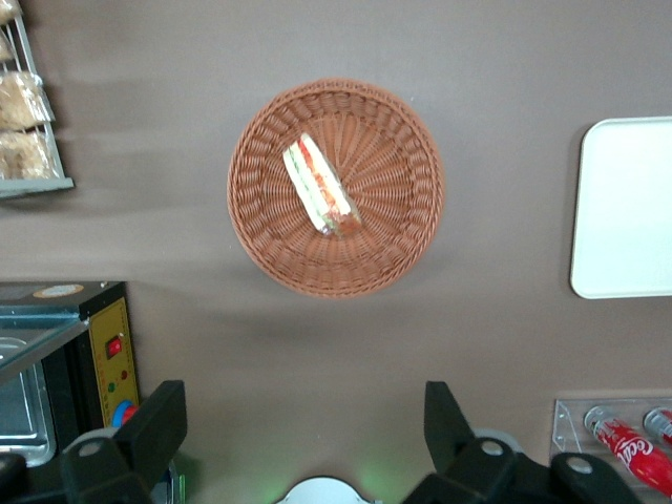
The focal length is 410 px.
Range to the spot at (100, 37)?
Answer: Approx. 22.0 inches.
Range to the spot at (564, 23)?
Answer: Approx. 21.7 inches.
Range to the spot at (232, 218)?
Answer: Approx. 22.0 inches.
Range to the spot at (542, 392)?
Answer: Approx. 26.6 inches.
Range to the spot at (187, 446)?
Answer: Approx. 27.7 inches.
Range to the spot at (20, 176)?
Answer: Approx. 21.6 inches.
